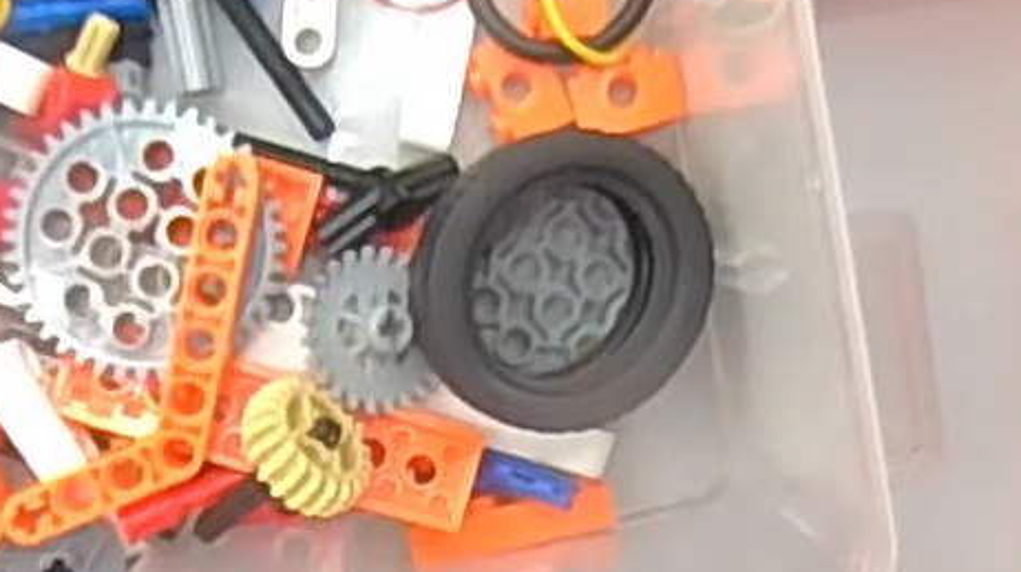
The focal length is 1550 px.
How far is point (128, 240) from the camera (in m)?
0.22
